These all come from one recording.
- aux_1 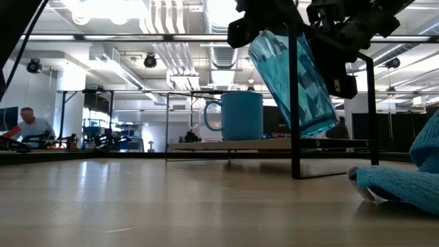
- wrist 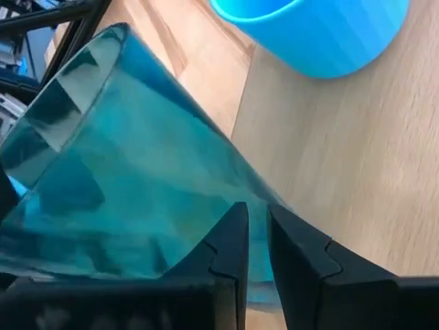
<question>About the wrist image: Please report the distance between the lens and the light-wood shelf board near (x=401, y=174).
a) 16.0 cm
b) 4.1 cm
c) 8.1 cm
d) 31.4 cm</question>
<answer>a</answer>
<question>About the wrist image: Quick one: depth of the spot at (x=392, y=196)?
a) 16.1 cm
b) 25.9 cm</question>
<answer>a</answer>
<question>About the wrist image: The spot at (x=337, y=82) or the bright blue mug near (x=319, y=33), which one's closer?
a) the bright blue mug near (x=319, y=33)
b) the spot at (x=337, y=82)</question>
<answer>a</answer>
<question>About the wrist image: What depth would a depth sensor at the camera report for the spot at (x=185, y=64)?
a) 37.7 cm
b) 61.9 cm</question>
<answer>a</answer>
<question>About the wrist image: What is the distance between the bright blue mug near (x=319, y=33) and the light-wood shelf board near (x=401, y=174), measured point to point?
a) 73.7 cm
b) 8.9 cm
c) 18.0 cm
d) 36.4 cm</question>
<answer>b</answer>
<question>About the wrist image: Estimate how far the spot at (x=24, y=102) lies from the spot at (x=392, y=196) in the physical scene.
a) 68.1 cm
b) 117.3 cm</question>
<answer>a</answer>
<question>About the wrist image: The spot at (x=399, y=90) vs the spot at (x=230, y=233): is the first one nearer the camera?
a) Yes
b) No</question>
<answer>b</answer>
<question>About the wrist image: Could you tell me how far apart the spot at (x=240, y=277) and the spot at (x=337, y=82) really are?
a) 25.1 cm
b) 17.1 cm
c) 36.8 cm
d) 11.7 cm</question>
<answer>b</answer>
